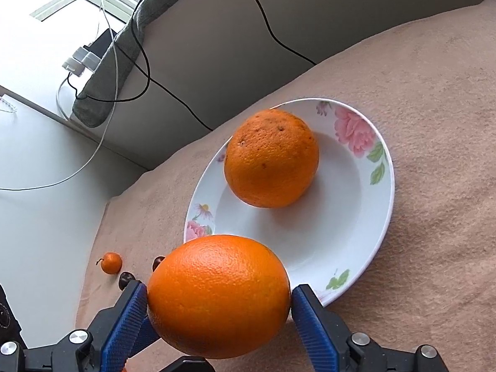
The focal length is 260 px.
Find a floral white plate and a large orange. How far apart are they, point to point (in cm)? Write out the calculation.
Floral white plate: at (329, 234), depth ≈ 15.9 cm
Large orange: at (218, 295), depth ≈ 9.6 cm
Difference across the image ≈ 7.7 cm
Depth difference = 15.9 - 9.6 = 6.3 cm
Total distance = √(difference across the image² + depth difference²) = √(7.7² + 6.3²) = 9.9 cm
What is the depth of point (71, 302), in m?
0.451
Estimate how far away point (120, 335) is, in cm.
8.0
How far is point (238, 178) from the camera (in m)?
0.172
